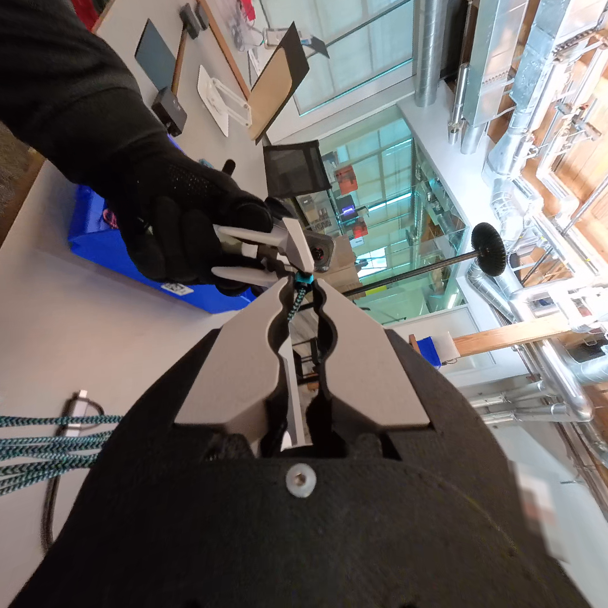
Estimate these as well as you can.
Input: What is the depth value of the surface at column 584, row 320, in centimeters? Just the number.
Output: 212.3
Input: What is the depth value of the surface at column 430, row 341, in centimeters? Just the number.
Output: 178.4
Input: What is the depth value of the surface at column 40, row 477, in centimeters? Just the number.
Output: 21.9
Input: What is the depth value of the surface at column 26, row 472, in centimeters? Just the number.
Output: 21.2
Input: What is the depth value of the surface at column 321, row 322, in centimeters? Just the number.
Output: 10.6
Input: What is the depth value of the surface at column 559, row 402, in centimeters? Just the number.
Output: 271.6
